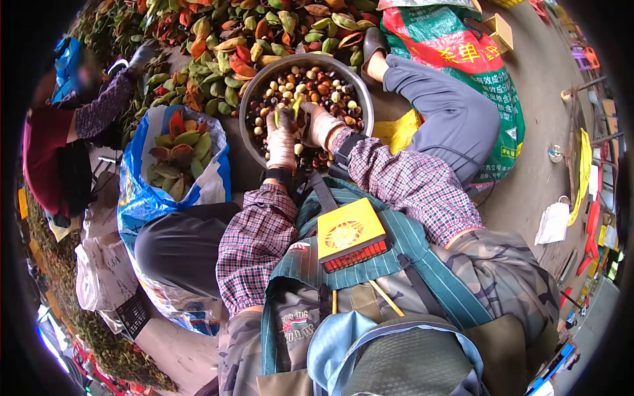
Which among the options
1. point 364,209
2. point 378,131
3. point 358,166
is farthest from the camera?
point 378,131

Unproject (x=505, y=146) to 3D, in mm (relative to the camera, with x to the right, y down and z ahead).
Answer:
(536, -163, 395)

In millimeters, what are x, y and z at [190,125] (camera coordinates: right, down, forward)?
(-409, -237, 497)

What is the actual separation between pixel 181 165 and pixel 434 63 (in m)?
0.79

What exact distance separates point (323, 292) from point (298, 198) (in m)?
0.26

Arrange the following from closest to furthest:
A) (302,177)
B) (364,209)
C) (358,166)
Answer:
(364,209)
(358,166)
(302,177)

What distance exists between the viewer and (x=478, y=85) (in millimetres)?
358

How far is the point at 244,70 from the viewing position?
0.43m

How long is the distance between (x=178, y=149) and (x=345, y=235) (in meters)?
0.50

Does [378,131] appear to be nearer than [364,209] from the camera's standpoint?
No

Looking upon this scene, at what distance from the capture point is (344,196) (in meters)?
0.35

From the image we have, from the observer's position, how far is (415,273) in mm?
176

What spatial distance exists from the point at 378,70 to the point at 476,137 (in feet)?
1.15

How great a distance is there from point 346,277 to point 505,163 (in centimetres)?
60.0

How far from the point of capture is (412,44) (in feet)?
1.32

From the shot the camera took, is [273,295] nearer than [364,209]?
Yes

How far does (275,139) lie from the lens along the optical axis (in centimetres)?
38.1

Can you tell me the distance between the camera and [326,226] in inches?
11.36

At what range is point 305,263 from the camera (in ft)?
0.81

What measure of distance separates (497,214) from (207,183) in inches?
38.32

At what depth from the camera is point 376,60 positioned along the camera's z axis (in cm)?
45.9

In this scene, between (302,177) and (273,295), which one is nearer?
(273,295)

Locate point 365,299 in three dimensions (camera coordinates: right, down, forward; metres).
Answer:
(0.044, 0.101, 0.189)
